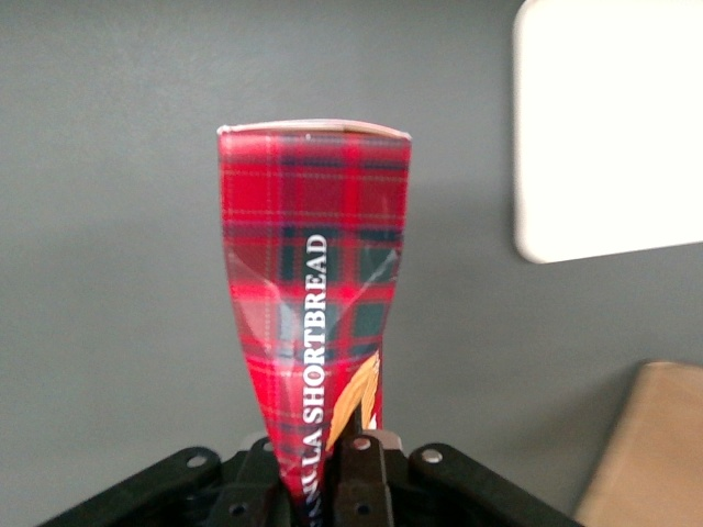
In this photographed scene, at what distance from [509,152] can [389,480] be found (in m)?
0.39

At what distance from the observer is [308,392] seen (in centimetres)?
8.9

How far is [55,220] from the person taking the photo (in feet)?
1.35

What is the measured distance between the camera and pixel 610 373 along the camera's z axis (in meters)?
0.51

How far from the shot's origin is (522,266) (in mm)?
464

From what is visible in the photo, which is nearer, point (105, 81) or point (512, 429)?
point (105, 81)

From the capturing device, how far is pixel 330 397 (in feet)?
0.30

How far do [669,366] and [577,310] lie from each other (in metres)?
0.14

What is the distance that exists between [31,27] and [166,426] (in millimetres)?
408

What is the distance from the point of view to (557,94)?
1.361ft

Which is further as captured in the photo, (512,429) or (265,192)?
(512,429)

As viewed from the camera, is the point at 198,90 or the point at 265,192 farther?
the point at 198,90

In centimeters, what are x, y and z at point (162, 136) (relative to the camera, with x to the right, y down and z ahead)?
(-18.0, -12.4, 39.7)

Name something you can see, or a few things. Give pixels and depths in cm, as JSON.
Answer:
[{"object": "tray", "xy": [614, 132], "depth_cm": 42.9}, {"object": "box", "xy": [319, 284], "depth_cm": 8.5}]

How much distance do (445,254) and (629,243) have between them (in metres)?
0.21

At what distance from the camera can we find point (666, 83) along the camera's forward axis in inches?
16.51

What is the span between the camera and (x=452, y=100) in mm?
409

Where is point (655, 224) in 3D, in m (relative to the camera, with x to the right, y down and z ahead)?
(0.329, -0.049, 0.463)
